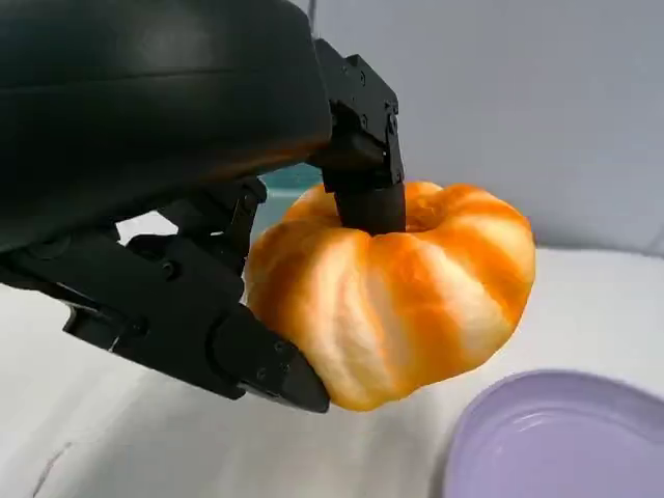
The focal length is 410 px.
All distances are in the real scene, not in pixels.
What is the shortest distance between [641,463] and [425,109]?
34.1cm

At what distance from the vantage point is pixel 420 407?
251mm

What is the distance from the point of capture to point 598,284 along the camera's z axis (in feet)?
1.317

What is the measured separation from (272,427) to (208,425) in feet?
0.114

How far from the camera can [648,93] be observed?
0.370 meters

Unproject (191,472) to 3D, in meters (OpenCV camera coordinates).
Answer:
(-0.072, 0.110, 0.200)

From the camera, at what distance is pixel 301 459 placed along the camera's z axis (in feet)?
0.700

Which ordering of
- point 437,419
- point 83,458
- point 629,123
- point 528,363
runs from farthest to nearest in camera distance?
point 629,123
point 528,363
point 437,419
point 83,458

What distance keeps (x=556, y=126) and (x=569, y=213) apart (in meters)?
0.102

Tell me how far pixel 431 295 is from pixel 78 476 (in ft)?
0.639

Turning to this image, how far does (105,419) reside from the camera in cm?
21.6

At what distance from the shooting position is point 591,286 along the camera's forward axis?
15.58 inches

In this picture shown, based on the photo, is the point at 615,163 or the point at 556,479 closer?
the point at 556,479

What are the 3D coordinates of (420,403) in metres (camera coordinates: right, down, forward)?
(0.052, 0.095, 0.253)

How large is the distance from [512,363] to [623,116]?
272 mm

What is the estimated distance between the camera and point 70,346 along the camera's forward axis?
0.826ft

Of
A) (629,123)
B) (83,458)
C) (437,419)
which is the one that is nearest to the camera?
(83,458)

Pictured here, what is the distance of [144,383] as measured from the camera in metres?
0.238

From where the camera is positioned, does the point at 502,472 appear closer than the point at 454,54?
Yes

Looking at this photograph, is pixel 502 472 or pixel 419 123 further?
pixel 419 123

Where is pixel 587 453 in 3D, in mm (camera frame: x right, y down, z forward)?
(147, 120, 237)

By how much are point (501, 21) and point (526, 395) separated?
12.58 inches

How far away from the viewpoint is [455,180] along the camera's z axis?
0.461m
